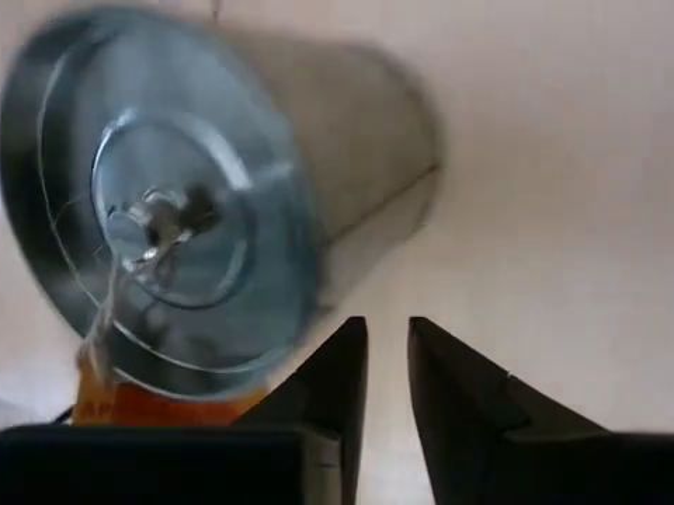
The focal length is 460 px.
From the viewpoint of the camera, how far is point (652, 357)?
144 millimetres

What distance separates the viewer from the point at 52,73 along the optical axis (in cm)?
8.5

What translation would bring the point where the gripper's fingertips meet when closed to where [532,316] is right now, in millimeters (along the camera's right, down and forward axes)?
(56, 2, 46)

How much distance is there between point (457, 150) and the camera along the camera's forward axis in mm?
147

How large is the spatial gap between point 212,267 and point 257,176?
0.068ft

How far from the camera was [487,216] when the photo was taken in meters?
0.15

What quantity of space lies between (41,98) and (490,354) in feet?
0.50

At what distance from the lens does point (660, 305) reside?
0.454 ft

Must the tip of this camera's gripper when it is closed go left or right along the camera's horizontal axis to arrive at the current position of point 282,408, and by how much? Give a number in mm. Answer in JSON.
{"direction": "left", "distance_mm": 19}

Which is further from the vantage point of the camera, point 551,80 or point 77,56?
point 551,80

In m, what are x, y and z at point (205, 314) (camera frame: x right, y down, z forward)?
(-0.026, 0.012, 0.091)

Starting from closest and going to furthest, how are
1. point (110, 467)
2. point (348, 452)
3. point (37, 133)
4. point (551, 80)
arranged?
point (110, 467)
point (348, 452)
point (37, 133)
point (551, 80)

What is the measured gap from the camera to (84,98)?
0.09 meters

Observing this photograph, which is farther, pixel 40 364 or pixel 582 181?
pixel 40 364

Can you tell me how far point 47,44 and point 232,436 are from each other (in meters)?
0.08

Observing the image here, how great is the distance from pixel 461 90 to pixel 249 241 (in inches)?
3.71

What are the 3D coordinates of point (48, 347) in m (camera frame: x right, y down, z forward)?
(-0.175, 0.058, 0.275)

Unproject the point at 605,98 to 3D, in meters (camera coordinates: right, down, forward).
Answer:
(0.076, -0.043, 0.127)

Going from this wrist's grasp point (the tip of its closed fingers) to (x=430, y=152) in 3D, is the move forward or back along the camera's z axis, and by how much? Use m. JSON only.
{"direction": "forward", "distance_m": 0.038}

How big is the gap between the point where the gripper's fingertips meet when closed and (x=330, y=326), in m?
0.08

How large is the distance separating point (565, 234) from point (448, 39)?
0.07m

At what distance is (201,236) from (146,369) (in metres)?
0.04

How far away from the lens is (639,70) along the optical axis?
0.12 meters

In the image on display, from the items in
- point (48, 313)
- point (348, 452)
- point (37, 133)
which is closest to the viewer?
point (348, 452)

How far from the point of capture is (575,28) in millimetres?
124

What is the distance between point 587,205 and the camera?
0.14 m

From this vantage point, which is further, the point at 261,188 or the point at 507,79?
the point at 507,79
